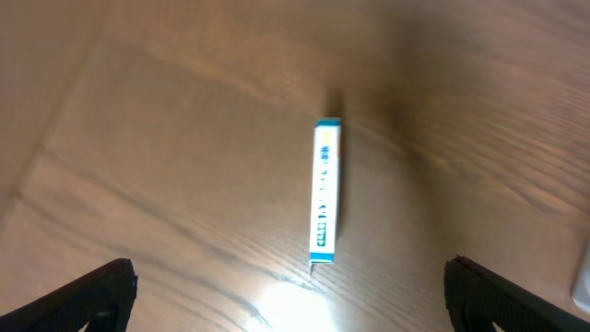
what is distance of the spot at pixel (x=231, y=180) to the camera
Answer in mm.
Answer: 366
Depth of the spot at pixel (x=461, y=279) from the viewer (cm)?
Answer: 8.5
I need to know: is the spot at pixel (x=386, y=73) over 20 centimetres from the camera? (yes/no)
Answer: yes
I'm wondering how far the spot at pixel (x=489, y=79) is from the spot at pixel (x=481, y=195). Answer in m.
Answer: 0.134
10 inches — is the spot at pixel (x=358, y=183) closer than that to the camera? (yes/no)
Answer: no
